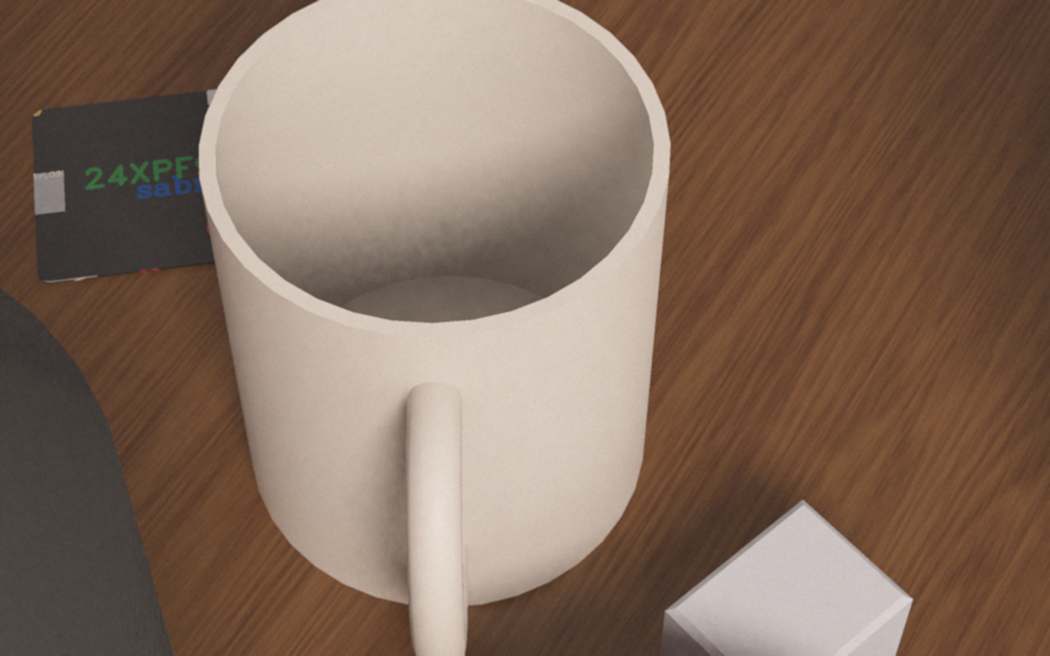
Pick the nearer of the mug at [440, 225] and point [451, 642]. point [451, 642]
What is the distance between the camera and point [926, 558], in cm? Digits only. 46.8
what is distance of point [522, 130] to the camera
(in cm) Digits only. 45.9
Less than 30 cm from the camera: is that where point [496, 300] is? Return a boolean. False
